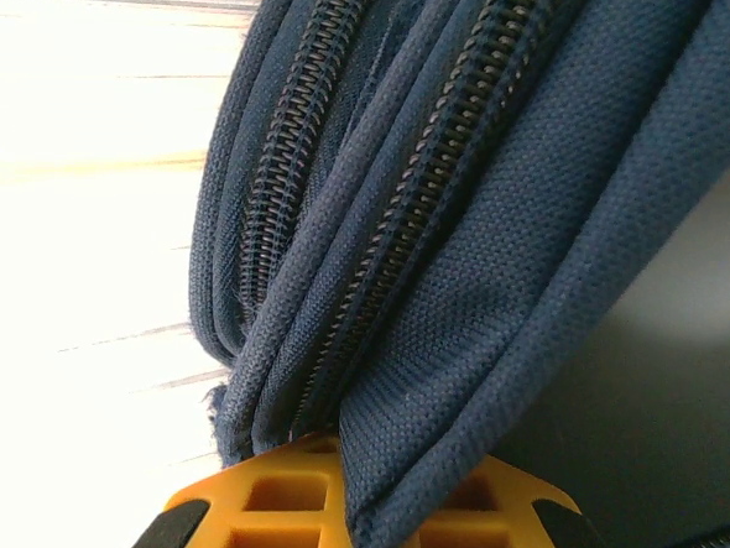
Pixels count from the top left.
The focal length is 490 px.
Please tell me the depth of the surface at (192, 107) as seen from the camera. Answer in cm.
about 63.4 cm
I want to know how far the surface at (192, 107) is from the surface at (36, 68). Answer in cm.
about 17.3 cm
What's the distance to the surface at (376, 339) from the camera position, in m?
about 0.070 m
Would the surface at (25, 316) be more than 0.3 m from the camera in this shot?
yes
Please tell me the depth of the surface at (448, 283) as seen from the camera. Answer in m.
about 0.062 m
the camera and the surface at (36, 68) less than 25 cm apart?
no
